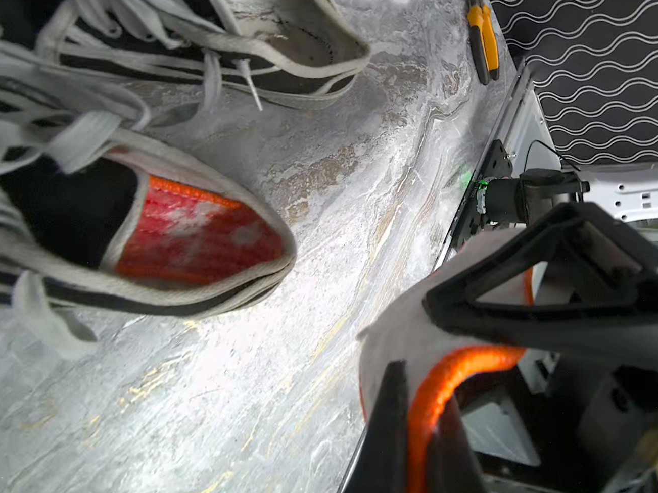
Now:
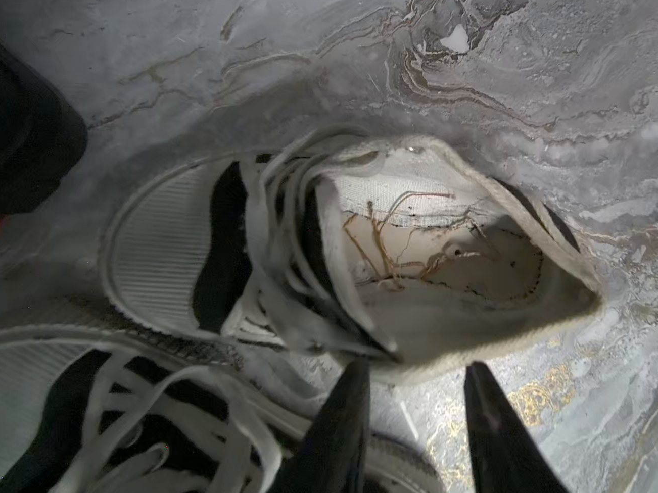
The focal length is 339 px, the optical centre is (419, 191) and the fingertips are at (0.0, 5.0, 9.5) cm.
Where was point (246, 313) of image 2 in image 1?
[78, 16]
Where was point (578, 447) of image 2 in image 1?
[360, 200]
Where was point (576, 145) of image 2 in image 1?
out of view
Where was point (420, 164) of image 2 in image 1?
out of view
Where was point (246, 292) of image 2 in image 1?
out of view
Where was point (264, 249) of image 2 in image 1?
out of view
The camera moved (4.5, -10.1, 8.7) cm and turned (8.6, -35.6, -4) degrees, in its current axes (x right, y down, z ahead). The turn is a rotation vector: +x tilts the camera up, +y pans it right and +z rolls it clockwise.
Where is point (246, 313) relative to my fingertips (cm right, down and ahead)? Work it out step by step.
In image 1: (78, 16)
Lens distortion: small, but non-square pixels can throw off triangulation
Depth ≈ 14.6 cm
Right of the camera ≈ -7.4 cm
Down from the camera ≈ 4.9 cm
Offset = (right, down, depth) − fingertips = (-7.4, 4.9, 14.6) − (0.0, 5.0, 9.5) = (-7.4, -0.1, 5.1) cm
If I closed now, would that point be between the fingertips? no
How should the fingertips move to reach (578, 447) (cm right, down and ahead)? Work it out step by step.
In image 1: (360, 200)
Lens distortion: small, but non-square pixels can throw off triangulation
Depth ≈ 23.2 cm
Right of the camera ≈ 10.9 cm
Down from the camera ≈ 16.5 cm
Offset = (right, down, depth) − fingertips = (10.9, 16.5, 23.2) − (0.0, 5.0, 9.5) = (10.9, 11.5, 13.7) cm
If I closed now, would that point be between the fingertips? no
